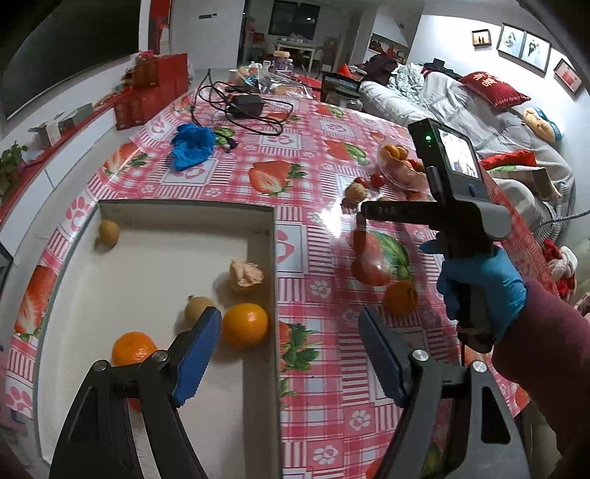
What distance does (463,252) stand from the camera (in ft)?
0.45

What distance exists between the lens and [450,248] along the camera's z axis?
0.15 meters

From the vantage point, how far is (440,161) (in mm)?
140

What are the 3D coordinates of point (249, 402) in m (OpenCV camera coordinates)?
(-0.029, 0.110, 0.138)

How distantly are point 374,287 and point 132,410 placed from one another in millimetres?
249

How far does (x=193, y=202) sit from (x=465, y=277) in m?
0.25

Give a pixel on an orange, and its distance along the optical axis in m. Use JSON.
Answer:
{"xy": [400, 297], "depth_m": 0.189}

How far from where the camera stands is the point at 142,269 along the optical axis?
184 millimetres

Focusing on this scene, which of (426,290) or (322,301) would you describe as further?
(426,290)

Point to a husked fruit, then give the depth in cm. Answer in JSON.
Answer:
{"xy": [245, 275], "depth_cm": 17.4}

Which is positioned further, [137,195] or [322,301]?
[137,195]

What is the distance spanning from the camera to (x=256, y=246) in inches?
8.74

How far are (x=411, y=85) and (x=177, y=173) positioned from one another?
2716 mm

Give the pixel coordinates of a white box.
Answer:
(270,257)

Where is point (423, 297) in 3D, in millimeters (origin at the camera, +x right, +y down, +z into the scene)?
(151, 52, 219)

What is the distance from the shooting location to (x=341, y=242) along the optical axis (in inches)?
9.67

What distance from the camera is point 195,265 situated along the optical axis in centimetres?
19.8

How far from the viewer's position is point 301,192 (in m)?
0.28

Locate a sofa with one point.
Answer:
[461, 103]

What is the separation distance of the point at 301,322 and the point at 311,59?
5.57 metres

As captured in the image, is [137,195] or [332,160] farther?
[332,160]
